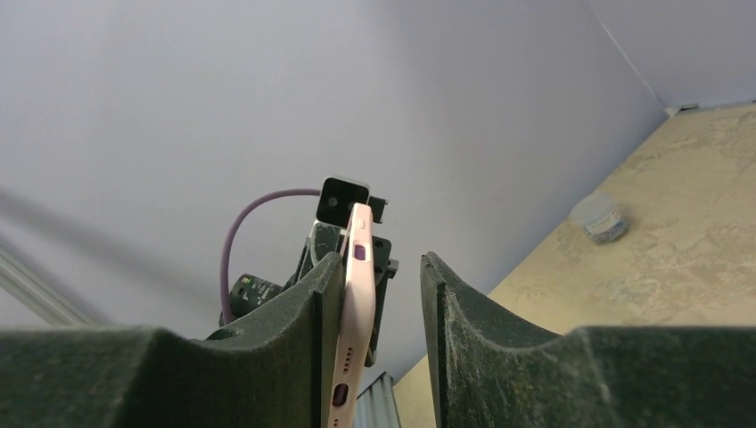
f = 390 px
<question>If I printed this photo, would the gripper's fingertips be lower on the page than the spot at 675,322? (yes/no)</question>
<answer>no</answer>
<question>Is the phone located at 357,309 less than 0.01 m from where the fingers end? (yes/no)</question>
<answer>no</answer>
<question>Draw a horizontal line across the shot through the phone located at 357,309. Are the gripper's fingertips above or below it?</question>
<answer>above</answer>
